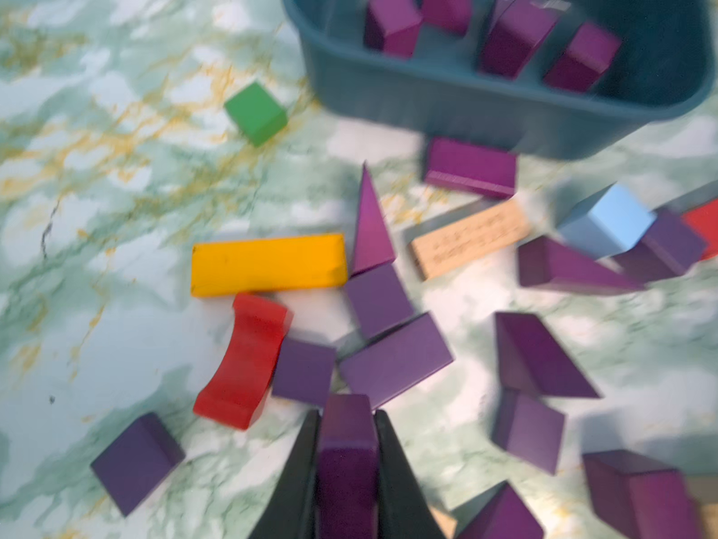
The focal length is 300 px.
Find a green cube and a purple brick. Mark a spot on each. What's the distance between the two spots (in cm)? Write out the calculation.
Green cube: pixel (255, 111), depth ≈ 20.3 cm
Purple brick: pixel (141, 457), depth ≈ 15.3 cm
Difference in the image plane ≈ 19.0 cm
Depth difference = 20.3 - 15.3 = 5.0 cm
Total distance = sqrt(difference in the image plane^2 + depth difference^2) = sqrt(19.0^2 + 5.0^2) = 19.6 cm
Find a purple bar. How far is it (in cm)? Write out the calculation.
Pixel: (471, 168)
Opposite edges: (427, 159), (515, 178)
Size in pixels = sqrt((515 - 427)^2 + (178 - 159)^2) = 90 px
Actual size ≈ 5.9 cm
Distance from the camera = focal length * actual size / size in pixels = 300 * 5.9 / 90 = 19.7 cm
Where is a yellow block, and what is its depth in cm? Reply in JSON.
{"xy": [297, 262], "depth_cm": 18.0}
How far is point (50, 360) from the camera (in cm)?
17.4
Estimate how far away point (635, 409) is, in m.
0.183
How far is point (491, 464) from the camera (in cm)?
17.2
